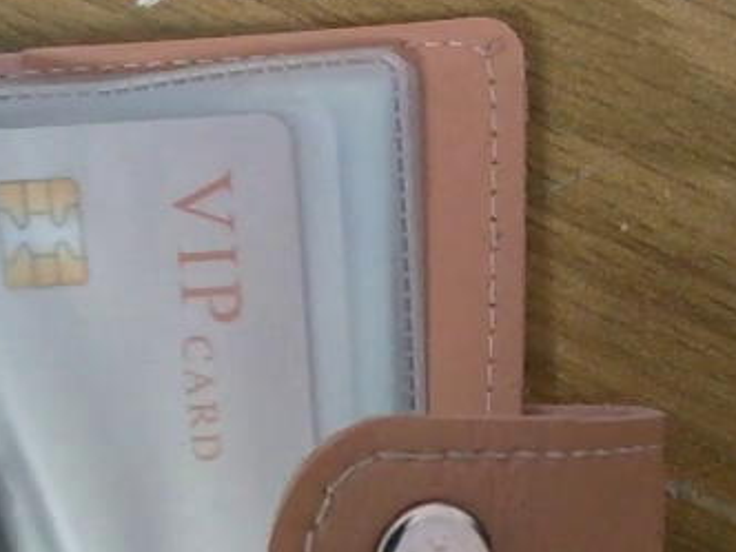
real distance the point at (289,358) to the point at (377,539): 3 cm.
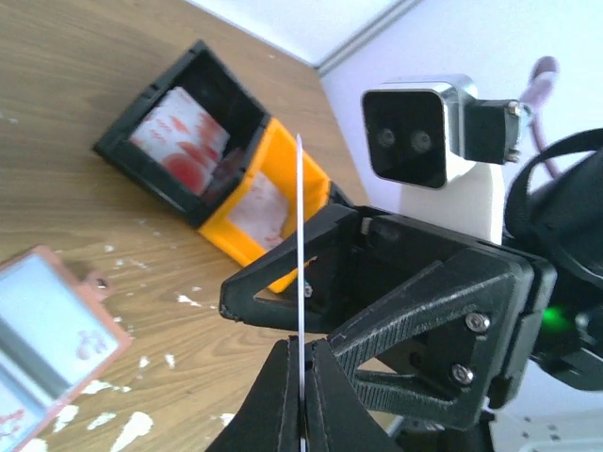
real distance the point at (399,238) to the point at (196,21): 55 cm.
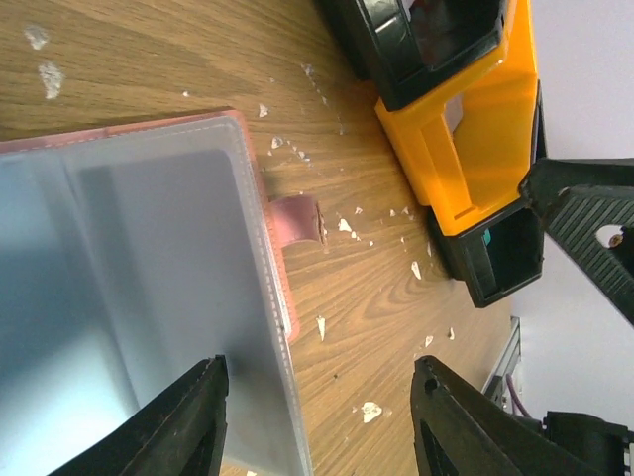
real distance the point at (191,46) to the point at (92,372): 11 cm.
